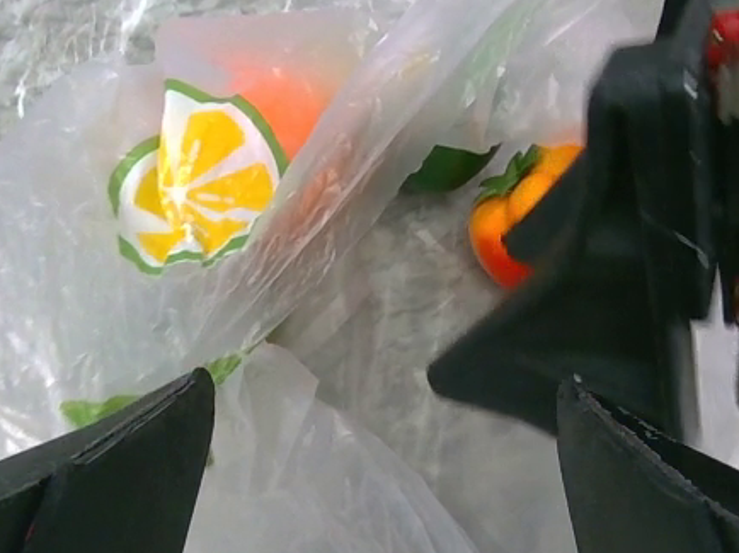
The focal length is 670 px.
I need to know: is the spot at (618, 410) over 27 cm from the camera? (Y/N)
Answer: N
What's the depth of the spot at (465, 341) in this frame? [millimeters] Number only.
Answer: 182
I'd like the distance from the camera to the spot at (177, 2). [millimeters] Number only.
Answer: 358
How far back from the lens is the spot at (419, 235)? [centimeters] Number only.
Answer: 34.7
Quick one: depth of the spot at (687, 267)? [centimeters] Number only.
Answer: 12.2
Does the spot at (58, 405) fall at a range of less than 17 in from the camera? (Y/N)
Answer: Y
